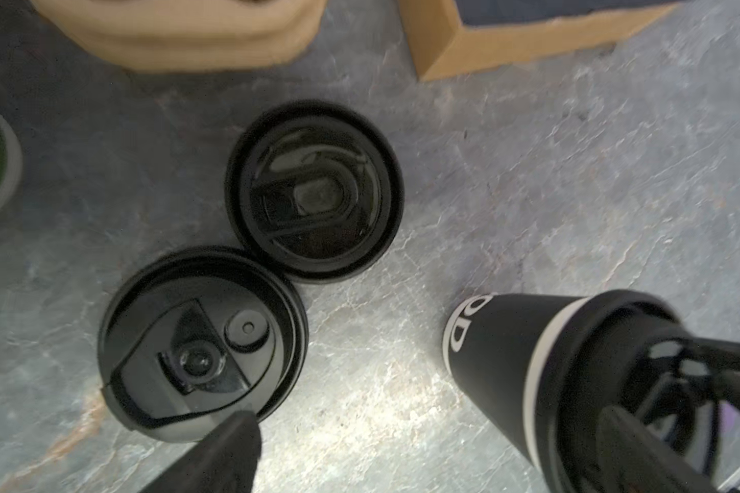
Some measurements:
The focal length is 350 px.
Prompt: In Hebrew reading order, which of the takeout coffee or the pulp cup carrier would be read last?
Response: The pulp cup carrier.

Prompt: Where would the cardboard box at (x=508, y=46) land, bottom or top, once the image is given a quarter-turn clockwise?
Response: Bottom.

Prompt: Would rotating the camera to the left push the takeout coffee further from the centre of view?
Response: Yes.

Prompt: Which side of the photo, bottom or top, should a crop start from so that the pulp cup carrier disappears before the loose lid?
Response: Top.

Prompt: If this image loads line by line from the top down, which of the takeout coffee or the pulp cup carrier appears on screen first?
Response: The pulp cup carrier.

